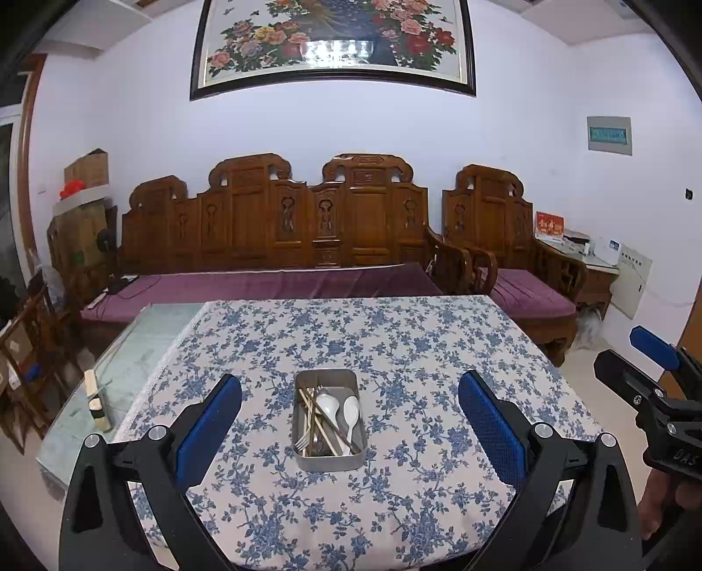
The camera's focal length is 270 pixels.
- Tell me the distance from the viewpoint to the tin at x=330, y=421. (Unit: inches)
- About 17.9 in.
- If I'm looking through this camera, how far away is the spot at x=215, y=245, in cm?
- 147.1 cm, roughly.
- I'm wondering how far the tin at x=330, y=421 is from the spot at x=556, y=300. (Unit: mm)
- Estimated: 1309 mm.
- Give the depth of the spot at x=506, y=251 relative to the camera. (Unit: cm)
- Close to 154.4 cm.
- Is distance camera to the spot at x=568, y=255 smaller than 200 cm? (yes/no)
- yes
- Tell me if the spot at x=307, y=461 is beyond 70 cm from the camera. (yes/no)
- no
